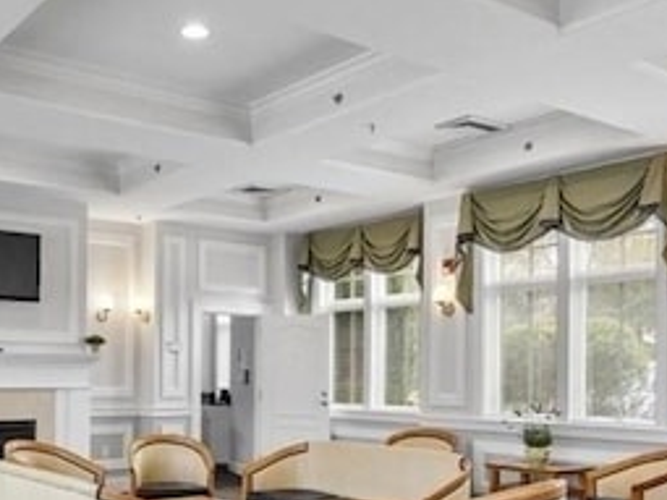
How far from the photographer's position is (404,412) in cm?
834

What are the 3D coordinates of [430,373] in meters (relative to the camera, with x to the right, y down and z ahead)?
(0.84, 1.14, 7.99)

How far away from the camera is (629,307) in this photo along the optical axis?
6.95 metres

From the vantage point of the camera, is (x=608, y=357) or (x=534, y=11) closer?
(x=534, y=11)

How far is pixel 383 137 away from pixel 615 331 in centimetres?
237

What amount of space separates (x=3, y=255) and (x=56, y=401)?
1.41 m

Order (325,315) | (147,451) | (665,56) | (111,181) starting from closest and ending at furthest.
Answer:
1. (665,56)
2. (147,451)
3. (111,181)
4. (325,315)

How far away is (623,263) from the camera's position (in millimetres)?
7042

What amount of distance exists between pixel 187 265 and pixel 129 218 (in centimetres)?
81

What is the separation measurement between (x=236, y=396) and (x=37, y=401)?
145 inches

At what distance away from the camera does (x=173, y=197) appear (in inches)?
299

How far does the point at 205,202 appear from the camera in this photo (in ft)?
27.9

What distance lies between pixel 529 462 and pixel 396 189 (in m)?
2.57

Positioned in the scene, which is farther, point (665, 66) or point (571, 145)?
point (571, 145)

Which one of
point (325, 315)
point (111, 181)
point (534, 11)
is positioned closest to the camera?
point (534, 11)

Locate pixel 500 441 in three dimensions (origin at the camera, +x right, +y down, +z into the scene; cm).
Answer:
(136, 162, 741)

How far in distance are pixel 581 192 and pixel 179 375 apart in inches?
163

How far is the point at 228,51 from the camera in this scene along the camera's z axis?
514 cm

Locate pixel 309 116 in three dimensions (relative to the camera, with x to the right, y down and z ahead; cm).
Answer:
(-19, -85, 571)

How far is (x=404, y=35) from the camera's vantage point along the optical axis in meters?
4.35

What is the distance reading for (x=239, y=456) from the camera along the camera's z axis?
34.0 ft

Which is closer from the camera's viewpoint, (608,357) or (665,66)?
(665,66)

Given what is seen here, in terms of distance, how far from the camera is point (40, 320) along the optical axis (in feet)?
24.1
